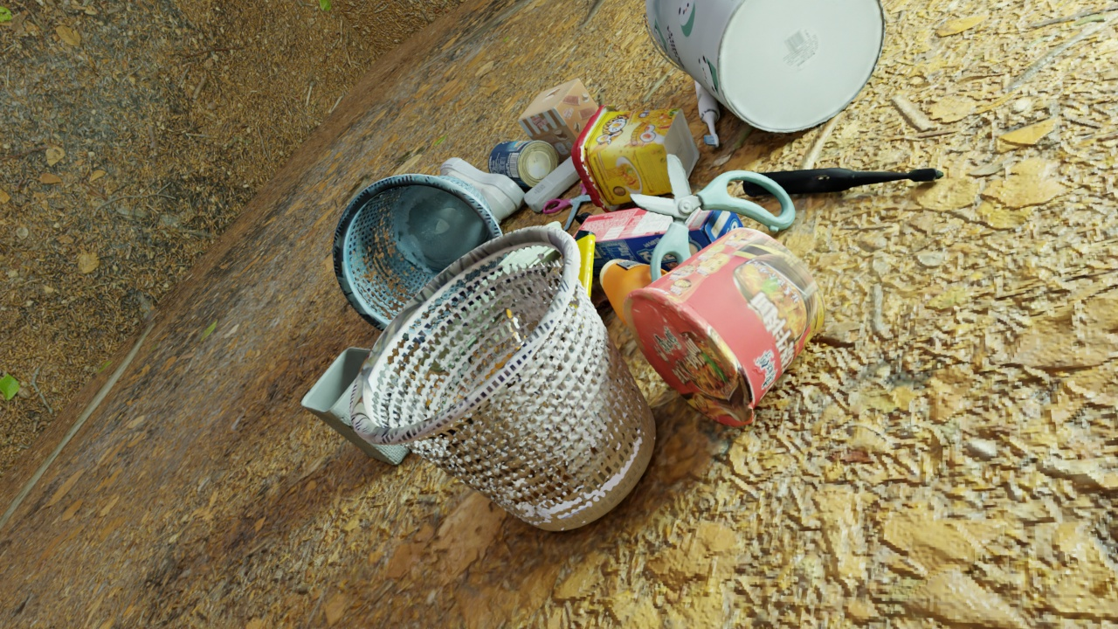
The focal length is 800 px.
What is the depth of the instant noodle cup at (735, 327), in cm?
64.7
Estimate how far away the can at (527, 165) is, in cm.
128.2
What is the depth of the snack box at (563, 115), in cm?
127.4
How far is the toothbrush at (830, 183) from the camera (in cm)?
78.1
